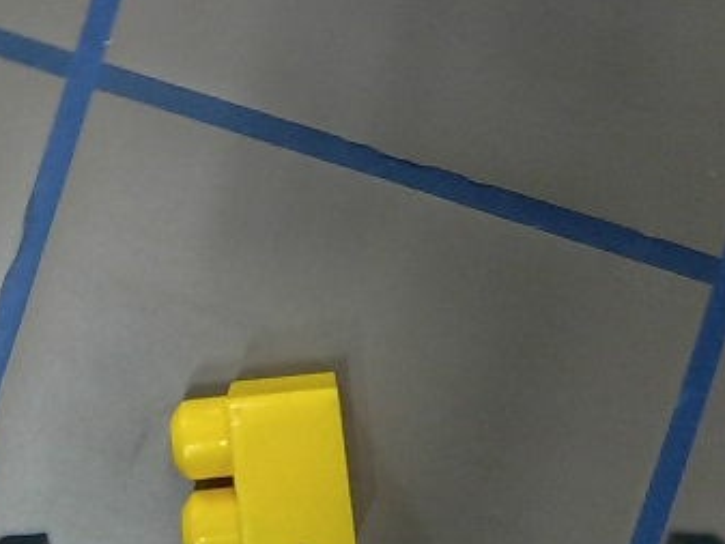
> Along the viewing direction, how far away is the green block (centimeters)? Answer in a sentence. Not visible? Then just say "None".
None
> From the camera, how far is the surface at (102, 375) (centimeters)? Answer in a sentence.
I'd estimate 35.4 cm.
> Has the yellow block got more than 60 cm of space between it and the camera? Reply YES or NO. Not visible? Then just say "None".
NO
> Where along the depth axis is the surface at (183, 134), counting from the camera (centimeters)? Answer in a sentence.
I'd say 34.8 cm.
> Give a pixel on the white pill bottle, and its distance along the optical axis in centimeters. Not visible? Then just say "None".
None
